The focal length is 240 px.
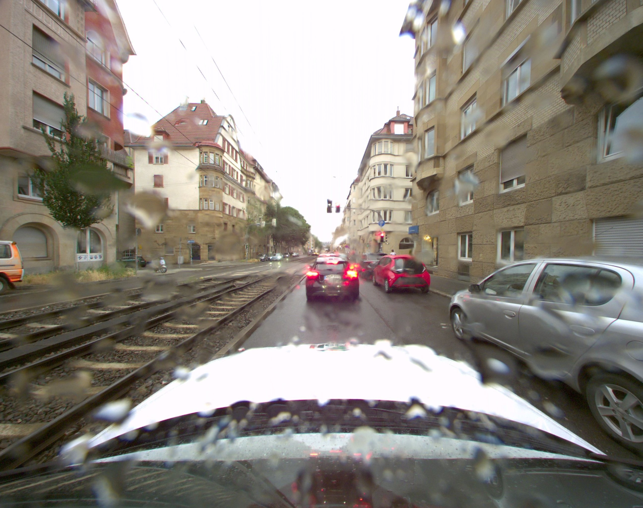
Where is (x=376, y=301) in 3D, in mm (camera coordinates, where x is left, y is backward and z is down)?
(-1592, -7585, 1541)

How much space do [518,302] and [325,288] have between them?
208 inches

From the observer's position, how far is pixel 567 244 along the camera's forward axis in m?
6.78

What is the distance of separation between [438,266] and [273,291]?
10.2m

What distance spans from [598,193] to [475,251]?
5189 millimetres

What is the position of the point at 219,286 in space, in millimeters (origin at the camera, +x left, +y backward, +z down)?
(5220, -11837, 1649)

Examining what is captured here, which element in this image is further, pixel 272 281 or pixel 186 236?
pixel 186 236

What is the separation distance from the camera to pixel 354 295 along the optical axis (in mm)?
7695

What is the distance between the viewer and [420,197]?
17.6m

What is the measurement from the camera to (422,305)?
28.7 ft

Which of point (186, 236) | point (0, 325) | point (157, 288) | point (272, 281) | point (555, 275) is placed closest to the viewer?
point (555, 275)

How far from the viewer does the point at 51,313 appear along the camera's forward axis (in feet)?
19.6

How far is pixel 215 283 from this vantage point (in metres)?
12.8

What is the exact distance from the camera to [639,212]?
209 inches

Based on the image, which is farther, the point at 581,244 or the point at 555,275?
the point at 581,244

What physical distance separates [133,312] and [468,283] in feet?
24.4

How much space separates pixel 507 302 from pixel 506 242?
332 inches

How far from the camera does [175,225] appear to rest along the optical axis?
34.6m

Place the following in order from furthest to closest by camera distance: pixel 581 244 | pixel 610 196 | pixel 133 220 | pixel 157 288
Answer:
1. pixel 133 220
2. pixel 157 288
3. pixel 581 244
4. pixel 610 196

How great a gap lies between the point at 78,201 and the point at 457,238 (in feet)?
63.9

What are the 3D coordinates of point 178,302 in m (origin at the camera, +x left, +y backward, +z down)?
(4.48, -7.32, 1.50)

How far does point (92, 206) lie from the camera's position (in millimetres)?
12585

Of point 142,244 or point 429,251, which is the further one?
point 142,244
